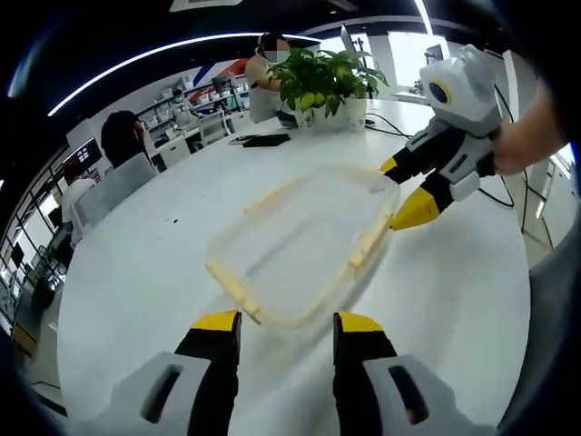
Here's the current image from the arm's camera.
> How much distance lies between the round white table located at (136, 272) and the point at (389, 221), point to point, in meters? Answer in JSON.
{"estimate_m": 0.374}
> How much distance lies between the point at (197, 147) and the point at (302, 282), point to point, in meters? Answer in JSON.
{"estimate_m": 3.002}
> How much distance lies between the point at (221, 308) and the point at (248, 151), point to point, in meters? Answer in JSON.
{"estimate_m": 0.513}
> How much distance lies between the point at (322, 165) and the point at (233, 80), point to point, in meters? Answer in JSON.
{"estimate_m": 4.346}
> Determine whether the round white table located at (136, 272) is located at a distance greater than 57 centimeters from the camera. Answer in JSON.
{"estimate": false}
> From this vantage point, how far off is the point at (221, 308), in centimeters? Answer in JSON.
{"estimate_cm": 18.0}
